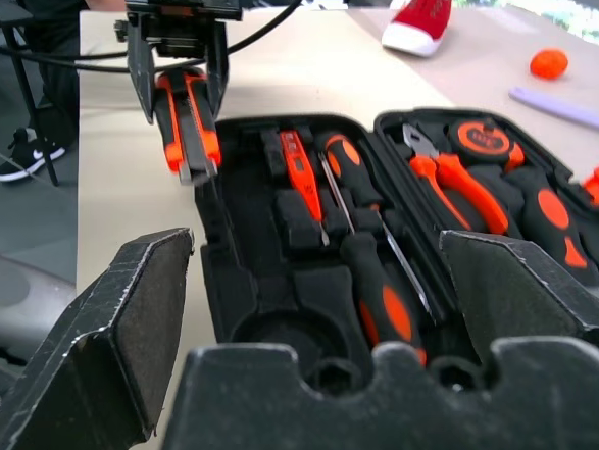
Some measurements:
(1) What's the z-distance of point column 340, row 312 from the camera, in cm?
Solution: 20.9cm or so.
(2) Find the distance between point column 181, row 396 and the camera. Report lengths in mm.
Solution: Around 46mm.
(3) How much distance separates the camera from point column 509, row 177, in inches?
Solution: Depth: 12.1in.
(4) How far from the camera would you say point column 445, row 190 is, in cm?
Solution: I'd say 29.8cm.
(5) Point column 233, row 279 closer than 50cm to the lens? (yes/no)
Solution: Yes.
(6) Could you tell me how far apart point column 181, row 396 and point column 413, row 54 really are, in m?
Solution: Around 0.589m.
